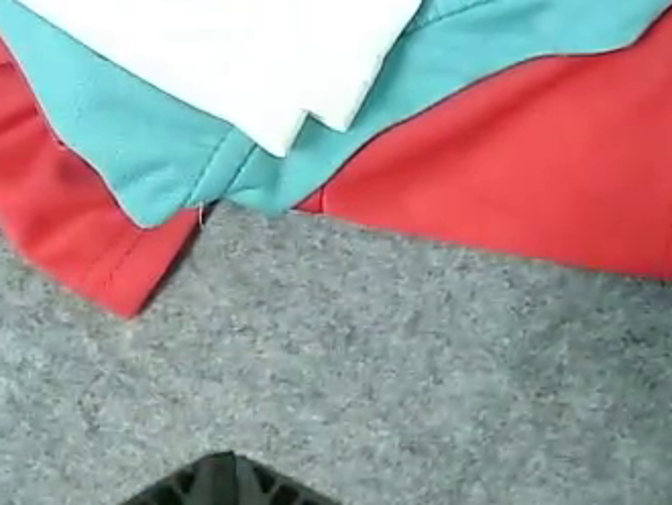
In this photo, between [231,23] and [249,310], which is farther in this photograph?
[249,310]

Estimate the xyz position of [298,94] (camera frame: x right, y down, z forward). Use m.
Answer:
(-0.009, -0.037, 0.217)

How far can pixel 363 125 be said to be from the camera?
23.3cm

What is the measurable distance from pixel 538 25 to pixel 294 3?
6.0 cm

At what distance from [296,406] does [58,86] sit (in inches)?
4.09

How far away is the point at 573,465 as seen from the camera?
9.39 inches

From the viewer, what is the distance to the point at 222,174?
0.724 feet

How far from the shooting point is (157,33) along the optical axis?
0.209 m

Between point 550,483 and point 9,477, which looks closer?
point 550,483

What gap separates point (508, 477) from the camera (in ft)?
0.792

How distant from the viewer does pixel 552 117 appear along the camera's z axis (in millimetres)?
236

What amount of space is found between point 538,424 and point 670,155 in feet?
0.245

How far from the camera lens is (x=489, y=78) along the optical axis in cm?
23.6

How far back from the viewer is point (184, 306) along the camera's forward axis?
0.840ft

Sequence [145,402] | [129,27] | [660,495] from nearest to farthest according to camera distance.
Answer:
[129,27]
[660,495]
[145,402]

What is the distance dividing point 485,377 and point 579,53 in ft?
0.275

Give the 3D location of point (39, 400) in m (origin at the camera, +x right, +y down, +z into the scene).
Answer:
(-0.087, 0.043, 0.263)

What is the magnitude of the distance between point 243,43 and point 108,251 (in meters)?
0.073

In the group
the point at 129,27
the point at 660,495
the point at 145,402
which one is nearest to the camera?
the point at 129,27

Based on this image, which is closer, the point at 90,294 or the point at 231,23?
the point at 231,23

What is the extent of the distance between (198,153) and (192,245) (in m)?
0.044

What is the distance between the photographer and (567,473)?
0.239 m

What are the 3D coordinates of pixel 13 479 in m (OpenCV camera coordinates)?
(-0.096, 0.067, 0.265)
